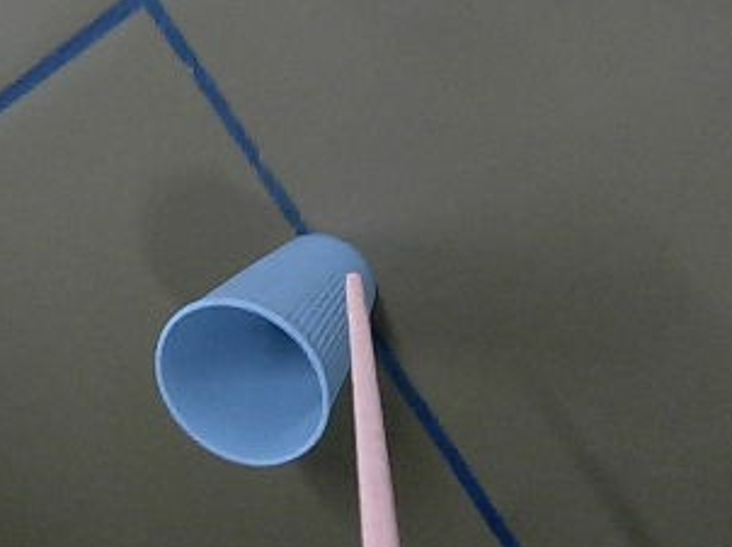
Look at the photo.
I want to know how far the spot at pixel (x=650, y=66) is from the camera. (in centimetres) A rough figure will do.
49 centimetres
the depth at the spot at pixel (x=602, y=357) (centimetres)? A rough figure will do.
55 centimetres
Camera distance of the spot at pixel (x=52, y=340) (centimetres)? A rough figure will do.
66 centimetres
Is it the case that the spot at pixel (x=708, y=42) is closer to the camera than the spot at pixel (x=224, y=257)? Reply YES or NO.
YES
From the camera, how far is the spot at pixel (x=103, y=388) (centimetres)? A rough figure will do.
66 centimetres
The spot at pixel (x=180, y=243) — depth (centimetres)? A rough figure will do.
60 centimetres
